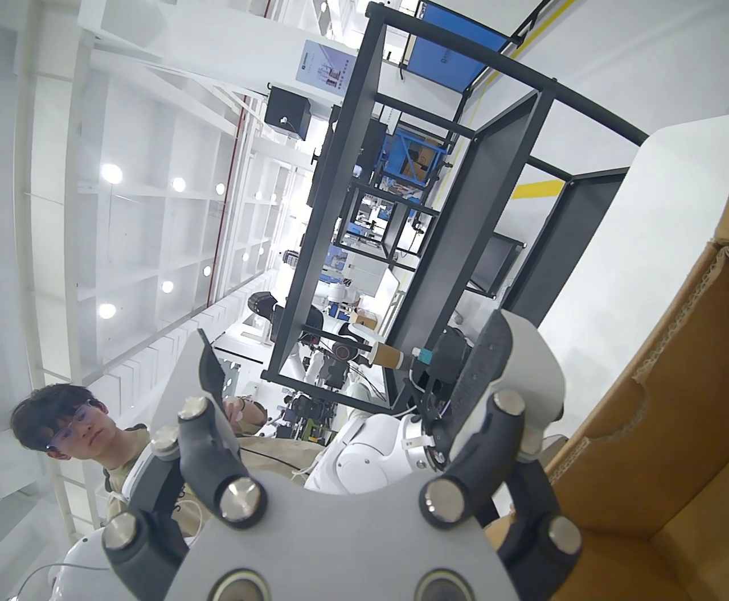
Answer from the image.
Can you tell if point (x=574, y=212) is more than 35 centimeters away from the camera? Yes.
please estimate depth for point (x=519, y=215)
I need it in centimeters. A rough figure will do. Roughly 167 centimeters.
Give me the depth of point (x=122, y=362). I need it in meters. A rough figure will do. Roughly 4.03 meters.
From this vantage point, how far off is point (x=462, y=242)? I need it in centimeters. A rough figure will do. Roughly 62 centimeters.
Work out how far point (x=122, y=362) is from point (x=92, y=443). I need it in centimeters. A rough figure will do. Roughly 442 centimeters.
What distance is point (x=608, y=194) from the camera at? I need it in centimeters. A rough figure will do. Roughly 66 centimeters.
